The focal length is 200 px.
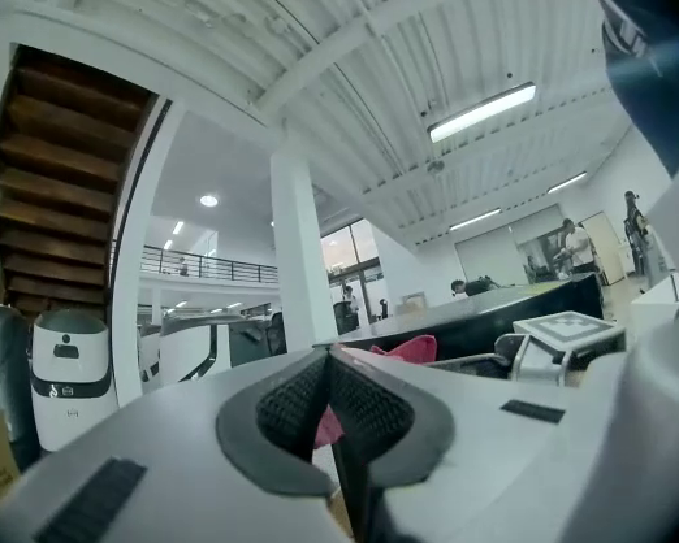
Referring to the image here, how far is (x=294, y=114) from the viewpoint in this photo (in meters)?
1.395

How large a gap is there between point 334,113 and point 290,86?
22.78 inches

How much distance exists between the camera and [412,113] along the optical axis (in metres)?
1.554

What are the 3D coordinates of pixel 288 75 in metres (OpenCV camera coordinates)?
(-0.343, -1.377, 0.967)

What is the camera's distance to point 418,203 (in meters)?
3.386

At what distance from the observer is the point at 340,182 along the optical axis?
6.937ft

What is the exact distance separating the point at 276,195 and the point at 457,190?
3281 mm

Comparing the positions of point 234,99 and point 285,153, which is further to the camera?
point 285,153

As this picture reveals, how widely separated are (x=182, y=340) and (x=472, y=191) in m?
4.575

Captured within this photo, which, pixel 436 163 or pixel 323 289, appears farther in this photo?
pixel 436 163

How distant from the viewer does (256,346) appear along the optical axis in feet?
3.900

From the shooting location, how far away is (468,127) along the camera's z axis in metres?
1.762

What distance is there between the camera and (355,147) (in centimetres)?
192.9

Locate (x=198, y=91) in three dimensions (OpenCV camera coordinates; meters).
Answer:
(-0.898, -1.145, 0.768)

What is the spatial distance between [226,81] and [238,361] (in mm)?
1912

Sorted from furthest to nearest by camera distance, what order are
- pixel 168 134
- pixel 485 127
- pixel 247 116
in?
pixel 485 127 → pixel 247 116 → pixel 168 134

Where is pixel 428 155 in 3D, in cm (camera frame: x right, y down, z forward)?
(118.1, -147.8, 218.5)

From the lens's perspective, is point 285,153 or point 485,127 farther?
point 485,127

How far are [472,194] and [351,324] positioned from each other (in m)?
3.419

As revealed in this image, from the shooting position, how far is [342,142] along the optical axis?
182.4 cm

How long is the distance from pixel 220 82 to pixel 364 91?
3.809ft

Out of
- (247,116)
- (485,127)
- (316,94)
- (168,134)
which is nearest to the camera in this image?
(168,134)

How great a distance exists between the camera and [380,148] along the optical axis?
2005 mm
